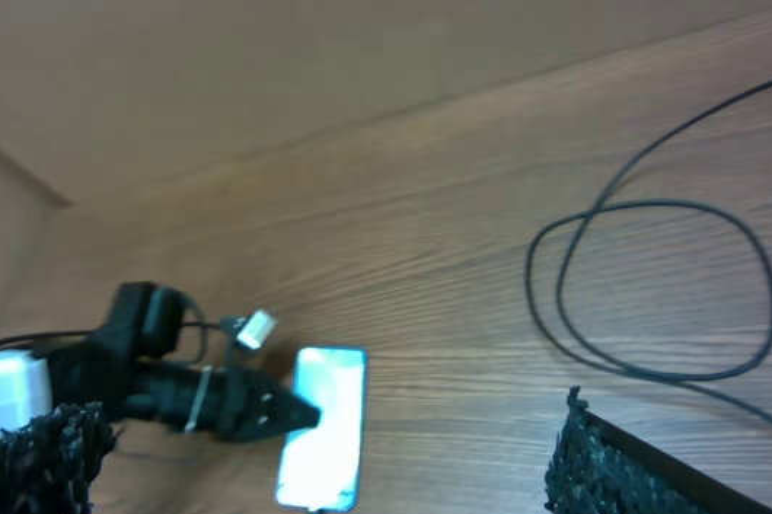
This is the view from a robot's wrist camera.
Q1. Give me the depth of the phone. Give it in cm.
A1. The scene depth at the phone is 46.9 cm.

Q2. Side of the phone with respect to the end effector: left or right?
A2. To line up with the phone, the gripper must shift left.

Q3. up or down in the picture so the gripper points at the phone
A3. To face the phone head-on, the arm should shift in its camera frame down.

